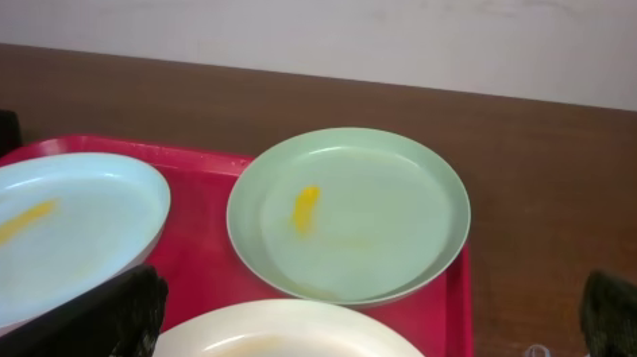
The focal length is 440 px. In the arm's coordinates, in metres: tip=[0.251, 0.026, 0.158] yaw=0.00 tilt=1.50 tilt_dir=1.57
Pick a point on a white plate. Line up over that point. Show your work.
White plate: at (296, 341)
Where the gripper would land: below the image
Offset right in the image: about -0.035 m
Offset up in the image: about 0.095 m
Image right, in the arm's axes = (cos(yaw), sin(yaw)) = (cos(0.00), sin(0.00)) = (1.000, 0.000)
Image up, in the arm's axes = (-sin(yaw), cos(yaw)) = (0.000, 1.000)
Move = offset right * image right + offset up * image up = -0.035 * (1.000, 0.000) + 0.095 * (0.000, 1.000) = (-0.035, 0.095) m
Goal = tip + move = (0.251, 0.026) + (-0.035, 0.095) = (0.216, 0.121) m
Distance to move = sqrt((-0.035)^2 + 0.095^2) = 0.101 m
Lined up before moving (within 0.02 m)? 0.101 >= 0.02, so no
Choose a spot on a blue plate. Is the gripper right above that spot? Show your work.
Blue plate: at (35, 241)
Where the gripper would land: below the image
Offset right in the image: about -0.241 m
Offset up in the image: about 0.174 m
Image right, in the arm's axes = (cos(yaw), sin(yaw)) = (cos(0.00), sin(0.00)) = (1.000, 0.000)
Image up, in the arm's axes = (-sin(yaw), cos(yaw)) = (0.000, 1.000)
Move = offset right * image right + offset up * image up = -0.241 * (1.000, 0.000) + 0.174 * (0.000, 1.000) = (-0.241, 0.174) m
Goal = tip + move = (0.251, 0.026) + (-0.241, 0.174) = (0.010, 0.200) m
Distance to move = sqrt((-0.241)^2 + 0.174^2) = 0.297 m
Lined up (within 0.02 m)? 0.297 >= 0.02, so no
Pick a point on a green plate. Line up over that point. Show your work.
Green plate: at (346, 212)
Where the gripper would land: below the image
Offset right in the image: about -0.013 m
Offset up in the image: about 0.216 m
Image right, in the arm's axes = (cos(yaw), sin(yaw)) = (cos(0.00), sin(0.00)) = (1.000, 0.000)
Image up, in the arm's axes = (-sin(yaw), cos(yaw)) = (0.000, 1.000)
Move = offset right * image right + offset up * image up = -0.013 * (1.000, 0.000) + 0.216 * (0.000, 1.000) = (-0.013, 0.216) m
Goal = tip + move = (0.251, 0.026) + (-0.013, 0.216) = (0.238, 0.242) m
Distance to move = sqrt((-0.013)^2 + 0.216^2) = 0.216 m
Lined up before moving (within 0.02 m)? 0.216 >= 0.02, so no
